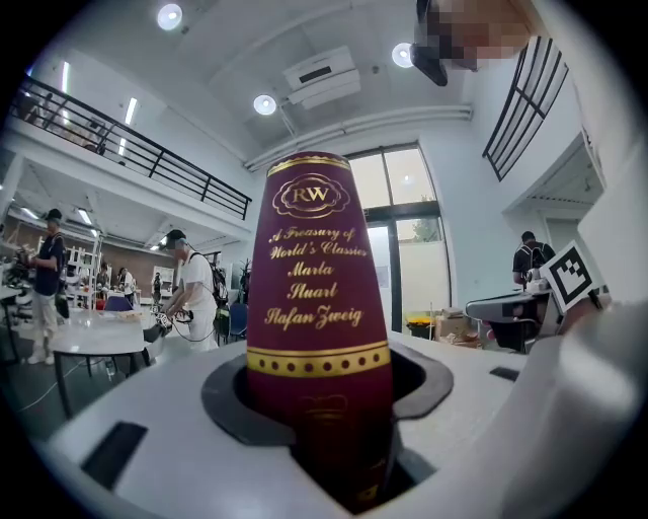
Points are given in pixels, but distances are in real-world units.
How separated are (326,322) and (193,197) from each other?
4153mm

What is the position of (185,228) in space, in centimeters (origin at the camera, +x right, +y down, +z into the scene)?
(-380.5, -82.6, 327.6)

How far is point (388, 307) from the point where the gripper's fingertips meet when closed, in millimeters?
2876

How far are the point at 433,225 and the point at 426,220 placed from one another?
0.553 ft

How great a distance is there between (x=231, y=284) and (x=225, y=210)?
1896mm

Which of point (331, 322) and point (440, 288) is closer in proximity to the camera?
point (331, 322)

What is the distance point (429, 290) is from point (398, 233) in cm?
121.2

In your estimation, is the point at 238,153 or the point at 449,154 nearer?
the point at 449,154

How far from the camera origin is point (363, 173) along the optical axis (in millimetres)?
3308

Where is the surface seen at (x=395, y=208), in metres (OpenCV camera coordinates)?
(1.393, -1.009, 2.814)

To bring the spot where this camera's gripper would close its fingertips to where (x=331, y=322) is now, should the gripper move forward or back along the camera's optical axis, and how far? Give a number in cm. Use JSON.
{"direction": "back", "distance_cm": 4.6}

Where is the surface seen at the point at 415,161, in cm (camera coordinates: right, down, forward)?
(208.2, -224.8, 288.6)

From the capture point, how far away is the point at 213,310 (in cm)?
127.5

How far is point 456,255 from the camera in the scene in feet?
6.745

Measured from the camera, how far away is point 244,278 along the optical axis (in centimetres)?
312.3

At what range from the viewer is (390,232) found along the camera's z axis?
2814 mm

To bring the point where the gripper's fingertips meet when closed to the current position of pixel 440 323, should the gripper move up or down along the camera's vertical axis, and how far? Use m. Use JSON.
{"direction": "down", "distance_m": 0.863}

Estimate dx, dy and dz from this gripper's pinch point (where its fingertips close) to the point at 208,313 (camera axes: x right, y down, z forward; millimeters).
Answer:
(-1139, 477, 1108)

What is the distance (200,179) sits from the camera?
8.953 ft

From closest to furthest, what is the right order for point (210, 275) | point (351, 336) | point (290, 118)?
point (351, 336) → point (210, 275) → point (290, 118)

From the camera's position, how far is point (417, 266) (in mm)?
2557

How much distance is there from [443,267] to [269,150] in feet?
16.462

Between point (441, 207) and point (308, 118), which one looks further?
point (308, 118)

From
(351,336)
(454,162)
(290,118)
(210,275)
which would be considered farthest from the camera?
(290,118)

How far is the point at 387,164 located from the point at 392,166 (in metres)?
0.133

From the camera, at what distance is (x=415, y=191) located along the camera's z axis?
9.173 ft

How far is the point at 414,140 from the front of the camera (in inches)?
112.79
